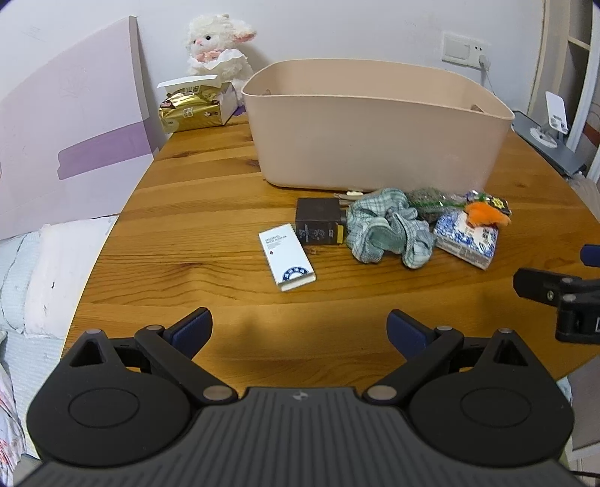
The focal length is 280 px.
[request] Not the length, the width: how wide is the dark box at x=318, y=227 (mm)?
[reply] approx. 45 millimetres
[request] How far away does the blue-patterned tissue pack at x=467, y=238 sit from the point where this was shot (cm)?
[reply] approx. 22.9 centimetres
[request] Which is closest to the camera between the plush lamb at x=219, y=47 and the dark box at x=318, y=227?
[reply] the dark box
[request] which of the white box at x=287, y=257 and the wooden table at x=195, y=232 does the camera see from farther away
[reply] the wooden table
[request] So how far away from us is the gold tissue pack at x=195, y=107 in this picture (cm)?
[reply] approx. 45.7 centimetres
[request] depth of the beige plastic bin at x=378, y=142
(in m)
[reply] approx. 0.247 metres
